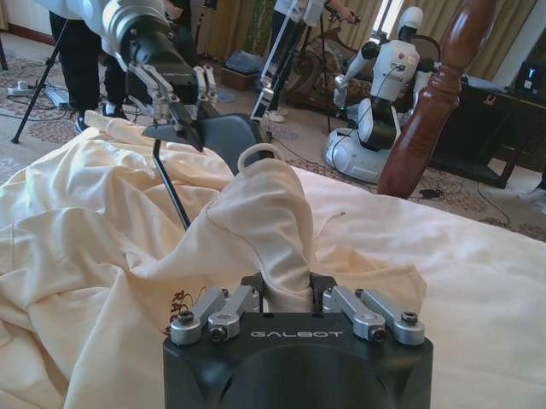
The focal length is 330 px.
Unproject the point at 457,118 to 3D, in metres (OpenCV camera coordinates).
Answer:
(1.741, -0.820, 3.046)

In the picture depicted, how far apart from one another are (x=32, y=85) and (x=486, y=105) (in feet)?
11.770

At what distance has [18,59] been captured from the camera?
276.3cm

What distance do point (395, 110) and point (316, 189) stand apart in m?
2.137

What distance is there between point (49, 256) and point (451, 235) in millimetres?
635

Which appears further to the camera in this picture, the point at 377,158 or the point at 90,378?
the point at 377,158

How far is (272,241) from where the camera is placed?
0.186m

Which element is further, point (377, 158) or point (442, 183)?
point (442, 183)

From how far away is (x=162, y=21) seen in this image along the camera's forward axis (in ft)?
1.269

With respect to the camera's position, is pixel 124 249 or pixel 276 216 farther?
pixel 124 249

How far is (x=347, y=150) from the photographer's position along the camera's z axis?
2447 millimetres

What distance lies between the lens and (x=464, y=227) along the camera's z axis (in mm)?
658

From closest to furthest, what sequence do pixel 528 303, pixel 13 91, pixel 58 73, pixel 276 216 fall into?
pixel 276 216, pixel 528 303, pixel 13 91, pixel 58 73

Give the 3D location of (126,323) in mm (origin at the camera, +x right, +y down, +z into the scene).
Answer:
(-114, 94, 266)

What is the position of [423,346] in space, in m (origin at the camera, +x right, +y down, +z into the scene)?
(0.051, 0.046, 0.108)

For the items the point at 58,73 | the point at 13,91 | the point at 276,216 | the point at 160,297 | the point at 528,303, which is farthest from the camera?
the point at 58,73

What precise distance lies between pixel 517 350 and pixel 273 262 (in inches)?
15.84

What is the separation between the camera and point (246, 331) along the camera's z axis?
118mm

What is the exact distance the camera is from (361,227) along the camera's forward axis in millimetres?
581

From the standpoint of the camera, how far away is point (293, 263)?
181 mm

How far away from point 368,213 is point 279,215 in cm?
47.3

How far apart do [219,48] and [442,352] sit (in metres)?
5.003

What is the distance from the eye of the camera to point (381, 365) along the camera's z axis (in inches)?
4.05
